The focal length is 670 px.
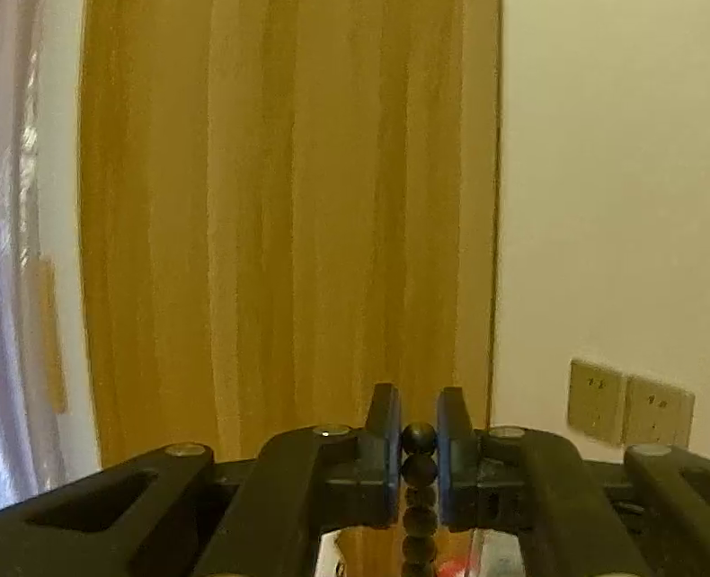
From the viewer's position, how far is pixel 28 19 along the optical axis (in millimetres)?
1224

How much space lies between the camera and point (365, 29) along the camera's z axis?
696 mm

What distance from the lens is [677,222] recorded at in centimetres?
59.9

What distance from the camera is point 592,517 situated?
0.246ft

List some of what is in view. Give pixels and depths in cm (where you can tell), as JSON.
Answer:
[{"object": "black bead strand", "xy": [417, 495]}, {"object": "wooden panel", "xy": [298, 70], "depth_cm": 66.6}]

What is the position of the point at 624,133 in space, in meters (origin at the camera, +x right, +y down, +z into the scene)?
(0.277, -0.159, 0.641)

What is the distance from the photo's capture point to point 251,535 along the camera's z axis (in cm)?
7.4

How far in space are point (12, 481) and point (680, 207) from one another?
1.449 metres

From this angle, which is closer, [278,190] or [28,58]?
[278,190]

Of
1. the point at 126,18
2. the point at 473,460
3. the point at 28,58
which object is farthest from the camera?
the point at 28,58

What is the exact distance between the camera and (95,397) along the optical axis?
615mm

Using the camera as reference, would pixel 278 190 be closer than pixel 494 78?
Yes

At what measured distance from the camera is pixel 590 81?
67.3cm

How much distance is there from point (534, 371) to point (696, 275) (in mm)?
267

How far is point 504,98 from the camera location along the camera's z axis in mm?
790

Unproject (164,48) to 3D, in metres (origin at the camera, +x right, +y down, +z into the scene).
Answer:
(-0.185, -0.224, 0.590)

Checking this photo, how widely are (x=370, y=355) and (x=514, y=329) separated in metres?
0.191

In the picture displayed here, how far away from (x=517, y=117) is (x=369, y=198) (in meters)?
0.214
